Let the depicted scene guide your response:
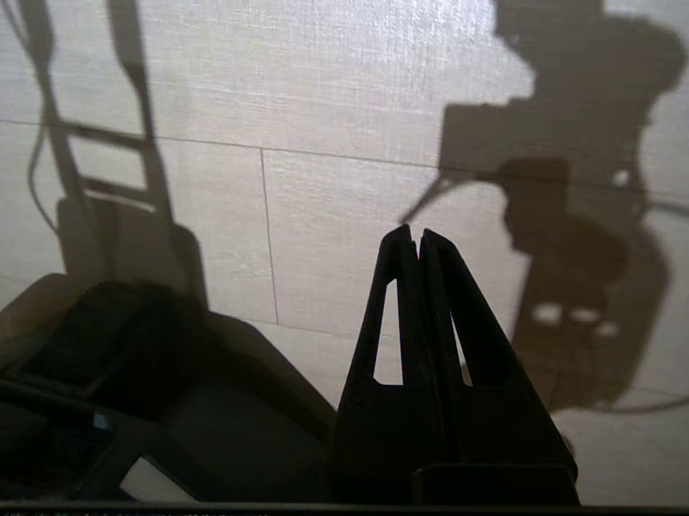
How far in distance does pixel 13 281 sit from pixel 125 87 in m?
0.326

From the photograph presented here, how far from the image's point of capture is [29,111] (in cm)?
45.4

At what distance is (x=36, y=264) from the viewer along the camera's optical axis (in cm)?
56.2

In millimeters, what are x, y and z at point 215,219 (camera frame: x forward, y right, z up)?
(461, -125, 37)

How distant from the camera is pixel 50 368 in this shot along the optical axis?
16.66 inches

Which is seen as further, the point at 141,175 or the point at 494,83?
the point at 141,175

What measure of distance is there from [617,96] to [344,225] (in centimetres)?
23.8

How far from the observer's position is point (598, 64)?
0.989 ft

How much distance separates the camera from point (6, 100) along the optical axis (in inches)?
17.93

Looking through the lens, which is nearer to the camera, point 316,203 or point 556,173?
point 556,173

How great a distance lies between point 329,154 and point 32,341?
1.083 feet

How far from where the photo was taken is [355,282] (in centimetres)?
45.4

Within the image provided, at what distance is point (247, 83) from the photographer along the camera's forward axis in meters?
0.381

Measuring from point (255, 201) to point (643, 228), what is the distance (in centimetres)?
33.2

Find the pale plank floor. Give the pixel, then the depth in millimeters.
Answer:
[350,87], 358 millimeters

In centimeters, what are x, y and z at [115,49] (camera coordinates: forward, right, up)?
(39.8, -19.0, 17.3)

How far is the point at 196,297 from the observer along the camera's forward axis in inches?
20.57
